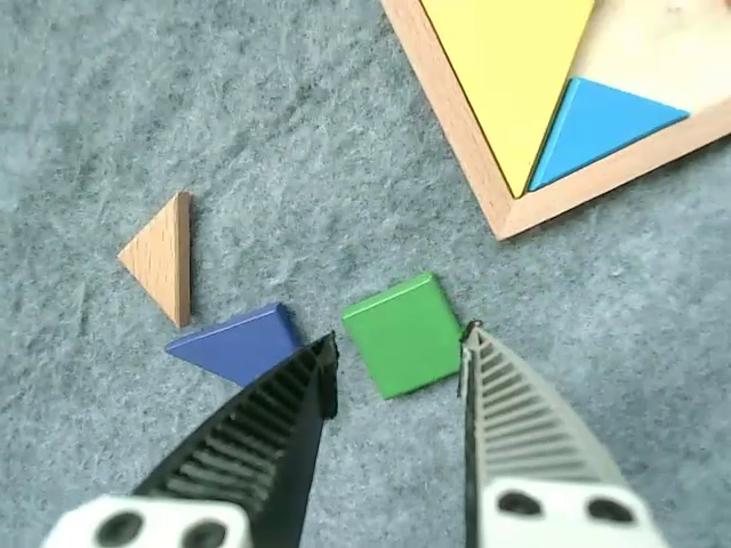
- What's the distance from my viewpoint to the dark blue triangle @ x=234, y=344?
- 18.4 cm
- Please estimate how far the bare wooden triangle @ x=161, y=257 lies from the yellow triangle @ x=514, y=58.
- 12.9 cm
- Length of the straight line joining pixel x=396, y=395 and pixel x=344, y=309?
- 3.6 cm
- How far is the light blue triangle @ x=600, y=120 from me, looking through this camera?
- 15.0 cm
- How far is pixel x=607, y=430 from where the picture was taken?
- 18.1 cm
- Is the yellow triangle @ x=514, y=58 more in the foreground than the bare wooden triangle @ x=161, y=257? Write 1 for yes and 0 for no.
- 1
- What's the distance to pixel x=210, y=33 from the camera position?
- 16.4 cm
- How far into the scene is pixel x=665, y=288, counting from the camera?
- 16.6 cm
